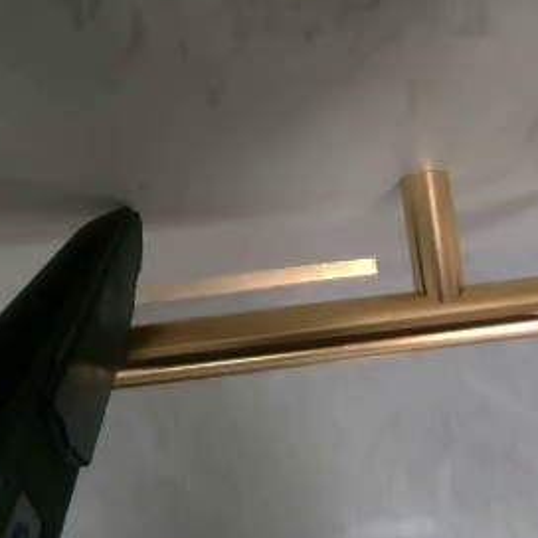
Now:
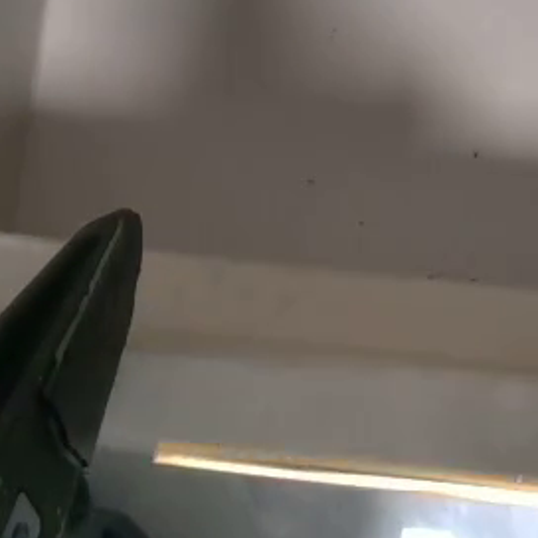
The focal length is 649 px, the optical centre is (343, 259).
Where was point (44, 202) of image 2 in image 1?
out of view
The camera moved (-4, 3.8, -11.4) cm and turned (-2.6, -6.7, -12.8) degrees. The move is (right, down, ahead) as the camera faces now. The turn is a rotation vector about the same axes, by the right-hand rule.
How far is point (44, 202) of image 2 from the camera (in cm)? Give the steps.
In image 1: out of view, so can't triangulate
Depth ≈ 28.2 cm
